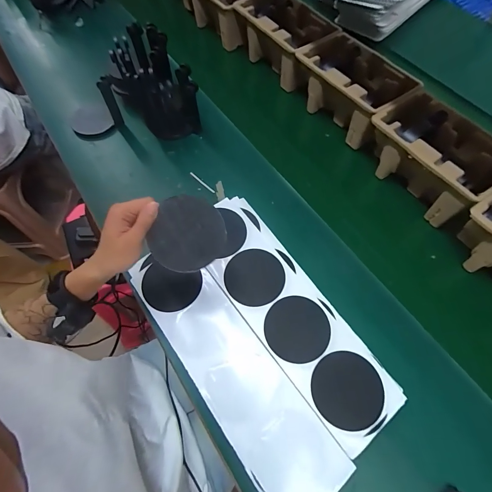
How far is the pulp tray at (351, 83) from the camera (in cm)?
62.8
